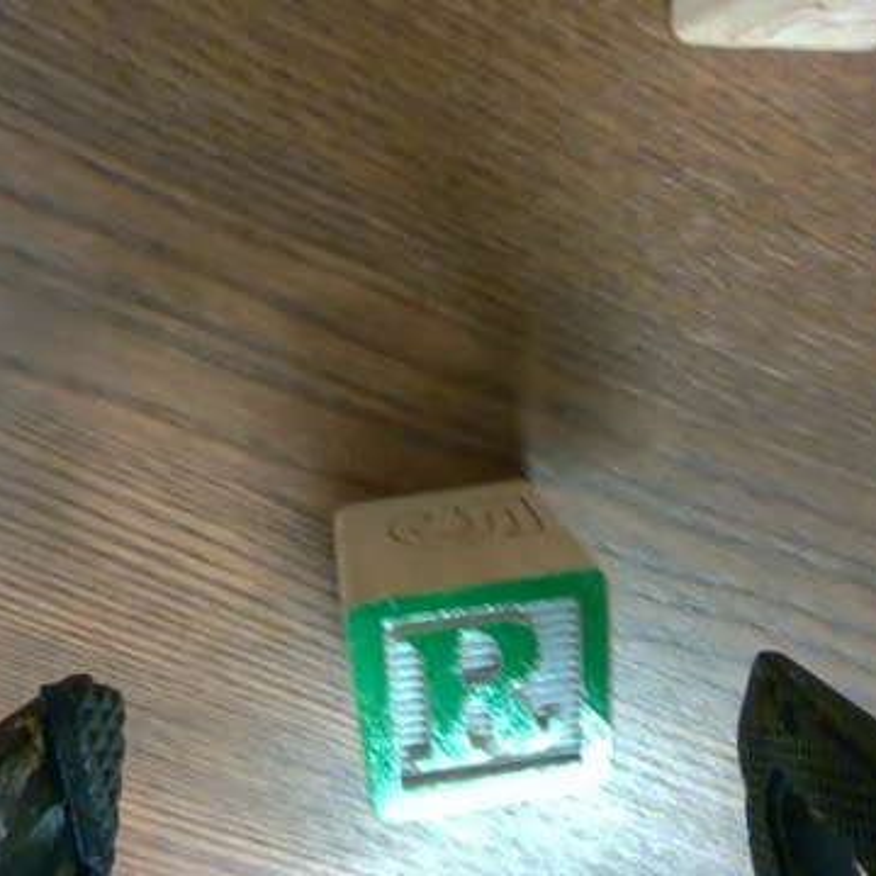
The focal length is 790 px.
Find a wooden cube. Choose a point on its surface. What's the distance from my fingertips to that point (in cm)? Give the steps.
Where the fingertips would meet: pixel (396, 720), depth: about 9.5 cm
Wooden cube: pixel (470, 582), depth: about 8.9 cm
Ahead = object depth - fingertip depth = 8.9 - 9.5 = -0.6 cm
Right of the fingertips: about 0.8 cm
Down from the fingertips: about -1.8 cm
Straight-line distance = sqrt(ahead^2 + right^2 + down^2) = sqrt((-0.6)^2 + 0.8^2 + (-1.8)^2) = 2.1 cm
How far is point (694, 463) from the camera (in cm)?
12.3
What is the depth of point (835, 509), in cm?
12.8
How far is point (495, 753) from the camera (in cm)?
9.3
